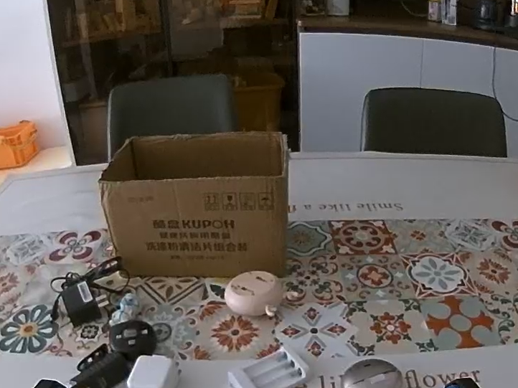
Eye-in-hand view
To look directly at the silver oval case near (370, 382), should a person sharing the camera's viewpoint turn right or left?
right
Should a centred tool travel away from or towards the right side of the frame to grab the silver oval case near (370, 382)?
towards
Standing equally far from each, which of the white charger cube near (153, 380) or the open cardboard box near (198, 211) would call for the shorter focal length to fill the shot?
the open cardboard box
Which would you need a smaller bag to carry, the open cardboard box near (198, 211) or the white charger cube near (153, 380)?
the white charger cube
